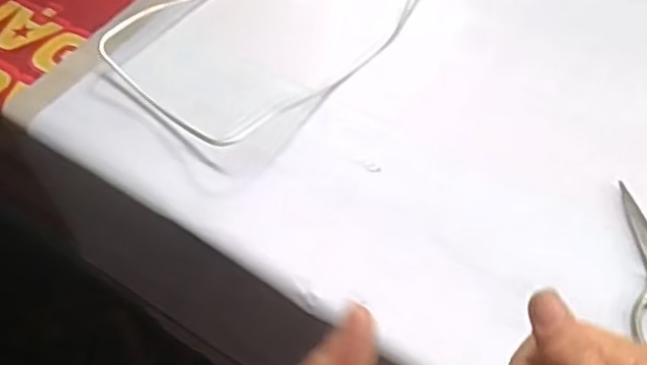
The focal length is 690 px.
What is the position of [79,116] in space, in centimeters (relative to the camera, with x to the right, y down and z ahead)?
(-27.5, -7.5, 78.1)

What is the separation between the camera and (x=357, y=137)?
73.8 cm

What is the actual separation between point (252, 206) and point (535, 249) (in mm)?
277

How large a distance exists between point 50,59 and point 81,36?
0.169 ft

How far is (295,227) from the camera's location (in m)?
0.677

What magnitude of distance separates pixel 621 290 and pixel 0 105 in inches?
27.44

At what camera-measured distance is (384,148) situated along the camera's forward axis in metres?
0.733

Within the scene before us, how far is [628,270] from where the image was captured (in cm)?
62.6

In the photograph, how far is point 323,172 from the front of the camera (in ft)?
2.343

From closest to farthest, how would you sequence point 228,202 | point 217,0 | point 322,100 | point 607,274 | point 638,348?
point 638,348 → point 607,274 → point 228,202 → point 322,100 → point 217,0

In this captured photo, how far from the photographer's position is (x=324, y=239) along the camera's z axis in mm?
669

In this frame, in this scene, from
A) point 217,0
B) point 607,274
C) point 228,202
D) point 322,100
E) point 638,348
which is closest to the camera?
point 638,348

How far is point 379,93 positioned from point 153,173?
10.31 inches

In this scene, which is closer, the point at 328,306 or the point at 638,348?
the point at 638,348

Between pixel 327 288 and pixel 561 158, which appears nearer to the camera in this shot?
pixel 327 288

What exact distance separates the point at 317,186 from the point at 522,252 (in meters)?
0.210

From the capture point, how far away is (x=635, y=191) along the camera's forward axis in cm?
68.8

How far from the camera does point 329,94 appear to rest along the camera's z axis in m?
0.777

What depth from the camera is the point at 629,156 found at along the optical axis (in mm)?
708

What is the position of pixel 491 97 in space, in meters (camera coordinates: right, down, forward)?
(0.187, -0.095, 0.768)

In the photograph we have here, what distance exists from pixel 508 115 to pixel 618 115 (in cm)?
11.5

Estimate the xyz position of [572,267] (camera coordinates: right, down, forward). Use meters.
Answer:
(0.230, 0.078, 0.645)
